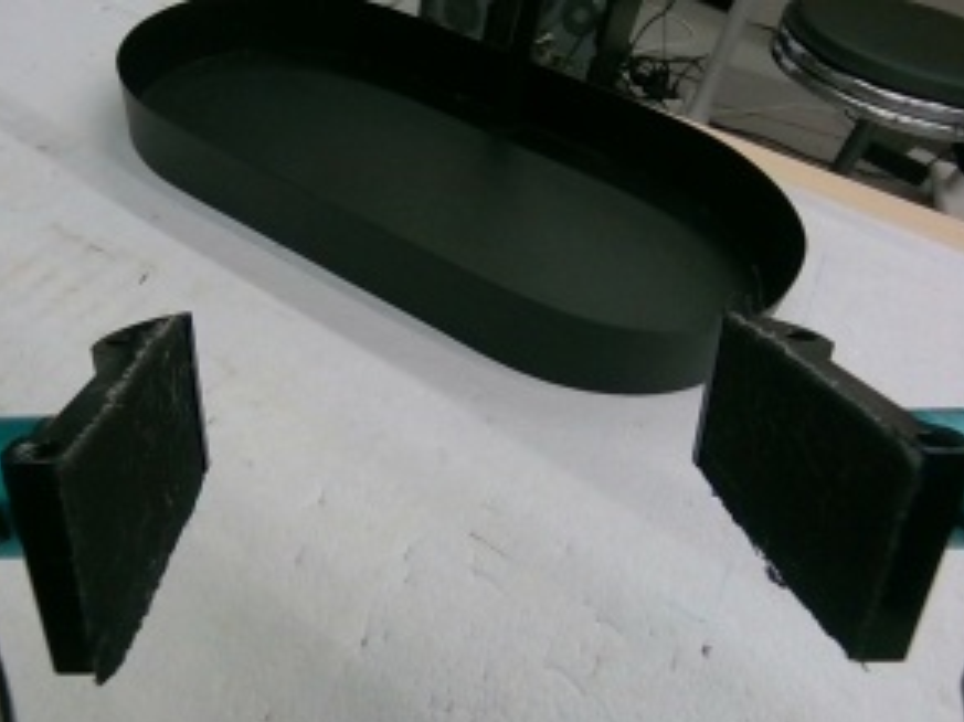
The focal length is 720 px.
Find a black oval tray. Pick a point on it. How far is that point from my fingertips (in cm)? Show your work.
Where the fingertips would meet: at (450, 438), depth: about 11.2 cm
Black oval tray: at (531, 210), depth: about 31.0 cm
Ahead = object depth - fingertip depth = 31.0 - 11.2 = 19.8 cm
Right of the fingertips: about 5.1 cm
Down from the fingertips: about -8.7 cm
Straight-line distance = sqrt(ahead^2 + right^2 + down^2) = sqrt(19.8^2 + 5.1^2 + (-8.7)^2) = 22.2 cm
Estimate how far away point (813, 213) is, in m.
0.34
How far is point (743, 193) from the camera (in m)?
0.30
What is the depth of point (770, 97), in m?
1.94
